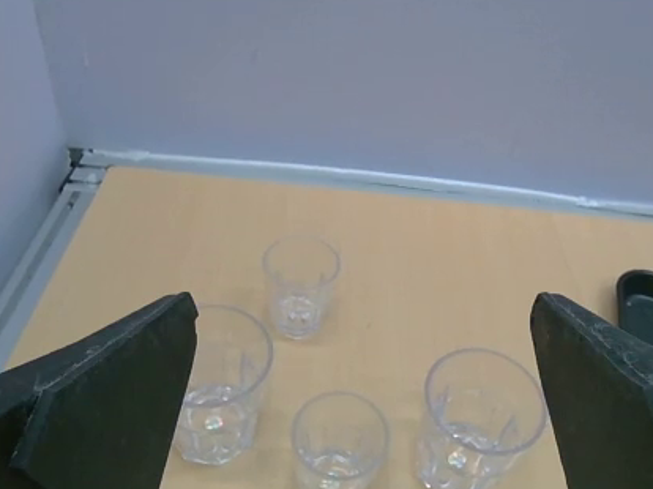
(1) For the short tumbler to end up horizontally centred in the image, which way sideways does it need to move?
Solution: Left
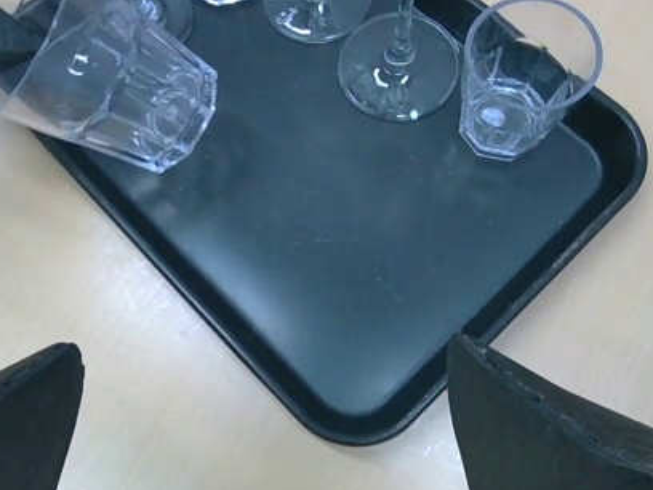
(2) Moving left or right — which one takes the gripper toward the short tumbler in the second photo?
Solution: Right
